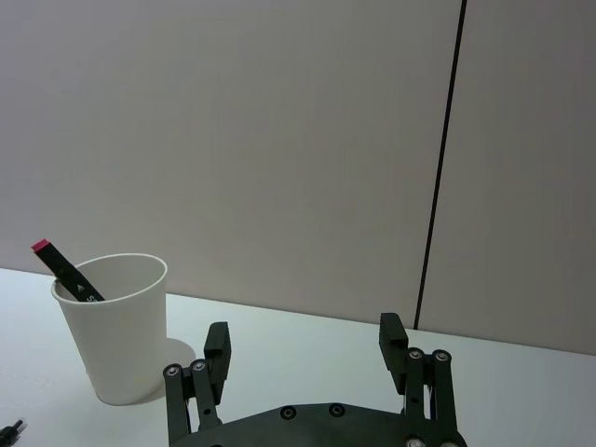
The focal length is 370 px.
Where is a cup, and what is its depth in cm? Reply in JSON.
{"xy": [116, 326], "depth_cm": 28.6}
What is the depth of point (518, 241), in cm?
37.2
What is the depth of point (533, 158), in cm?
34.2
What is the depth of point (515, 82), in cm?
32.3
